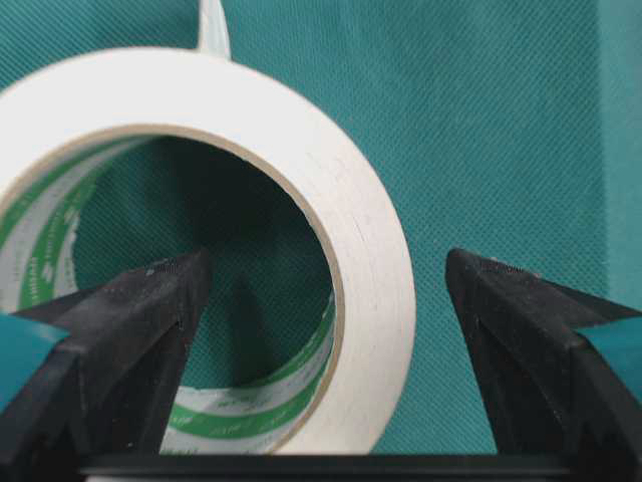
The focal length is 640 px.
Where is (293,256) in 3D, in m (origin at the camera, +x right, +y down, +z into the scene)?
(-0.005, 0.006, 0.180)

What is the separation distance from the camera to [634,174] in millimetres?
182

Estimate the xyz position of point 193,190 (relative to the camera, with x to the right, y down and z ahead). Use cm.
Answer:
(-3.3, -1.3, 17.8)

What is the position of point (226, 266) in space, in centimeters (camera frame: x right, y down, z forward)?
(-2.4, 0.8, 18.1)

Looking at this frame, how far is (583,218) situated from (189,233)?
4.46 inches

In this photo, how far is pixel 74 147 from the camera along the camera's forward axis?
133 millimetres

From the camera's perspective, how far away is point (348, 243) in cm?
13.3

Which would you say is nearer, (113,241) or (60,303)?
(60,303)

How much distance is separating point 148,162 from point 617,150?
5.24 inches

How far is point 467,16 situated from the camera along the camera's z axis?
180mm

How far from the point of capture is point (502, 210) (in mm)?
184

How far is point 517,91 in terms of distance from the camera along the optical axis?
0.18m

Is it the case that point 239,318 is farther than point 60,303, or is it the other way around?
point 239,318

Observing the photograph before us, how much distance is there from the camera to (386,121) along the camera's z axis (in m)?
0.18

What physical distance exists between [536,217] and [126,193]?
0.384ft

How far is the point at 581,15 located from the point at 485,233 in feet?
0.22

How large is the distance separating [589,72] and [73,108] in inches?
5.47

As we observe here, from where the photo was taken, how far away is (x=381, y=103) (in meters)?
0.18

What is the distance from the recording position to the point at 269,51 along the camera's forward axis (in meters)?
0.18

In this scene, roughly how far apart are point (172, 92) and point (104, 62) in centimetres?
1.5

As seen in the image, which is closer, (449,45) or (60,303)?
(60,303)
